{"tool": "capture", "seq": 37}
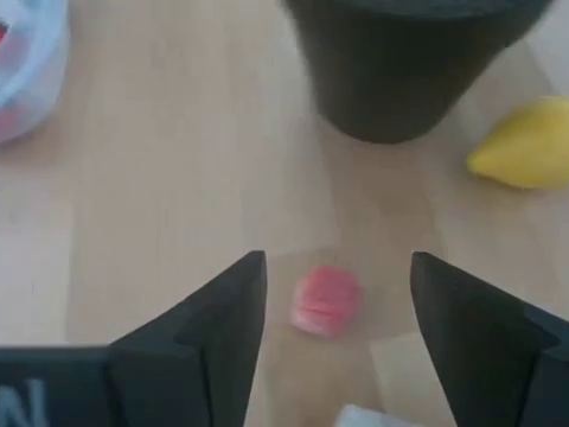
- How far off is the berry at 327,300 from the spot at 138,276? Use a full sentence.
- As the crow flies, the spot at 138,276 to the berry at 327,300 is 9.9 centimeters.
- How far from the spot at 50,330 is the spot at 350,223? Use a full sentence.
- The direct distance between the spot at 350,223 and the spot at 50,330 works out to 15.9 centimeters.
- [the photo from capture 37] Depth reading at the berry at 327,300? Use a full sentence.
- Along the camera's viewing axis, the berry at 327,300 is 16.8 centimeters out.
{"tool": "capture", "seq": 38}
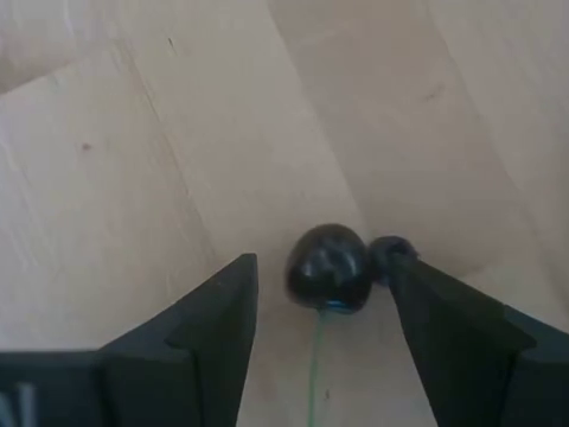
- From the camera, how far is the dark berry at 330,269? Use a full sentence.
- The z-distance from the camera to the dark berry at 330,269 is 10.1 centimeters.
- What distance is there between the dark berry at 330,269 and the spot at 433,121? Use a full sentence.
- The distance from the dark berry at 330,269 to the spot at 433,121 is 5.6 centimeters.
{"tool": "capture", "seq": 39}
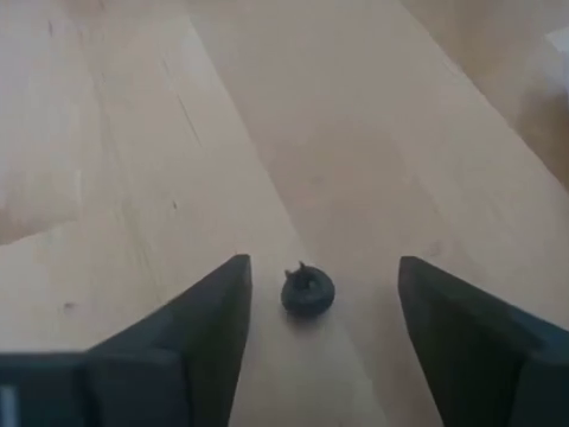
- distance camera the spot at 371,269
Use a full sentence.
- The spot at 371,269 sits 12.0 centimeters from the camera.
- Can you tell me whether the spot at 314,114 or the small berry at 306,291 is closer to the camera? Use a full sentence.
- The spot at 314,114 and the small berry at 306,291 differ in depth, and the closer of them is the small berry at 306,291.
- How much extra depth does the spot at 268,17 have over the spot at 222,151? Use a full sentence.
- The spot at 268,17 is farther from the camera than the spot at 222,151 by 3.4 centimeters.
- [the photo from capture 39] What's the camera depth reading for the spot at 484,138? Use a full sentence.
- The spot at 484,138 is at a depth of 14.1 centimeters.
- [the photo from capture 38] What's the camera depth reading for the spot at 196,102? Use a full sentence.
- The z-distance from the camera to the spot at 196,102 is 12.1 centimeters.
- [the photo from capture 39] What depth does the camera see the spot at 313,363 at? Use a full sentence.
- Measured from the camera, the spot at 313,363 is 10.8 centimeters away.
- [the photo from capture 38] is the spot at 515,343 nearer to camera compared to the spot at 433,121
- yes
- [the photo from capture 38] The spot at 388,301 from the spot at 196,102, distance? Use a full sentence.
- The spot at 388,301 and the spot at 196,102 sit about 8.5 centimeters from each other.
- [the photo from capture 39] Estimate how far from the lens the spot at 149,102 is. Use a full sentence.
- The camera is separated from the spot at 149,102 by 15.6 centimeters.
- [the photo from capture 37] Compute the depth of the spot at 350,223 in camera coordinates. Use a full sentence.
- The spot at 350,223 appears at a camera distance of 20.1 centimeters.
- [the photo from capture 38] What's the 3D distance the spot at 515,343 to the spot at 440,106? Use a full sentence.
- The real-world distance between the spot at 515,343 and the spot at 440,106 is approximately 7.7 centimeters.
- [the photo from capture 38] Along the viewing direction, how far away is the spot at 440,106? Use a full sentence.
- The camera sees the spot at 440,106 at a depth of 11.4 centimeters.
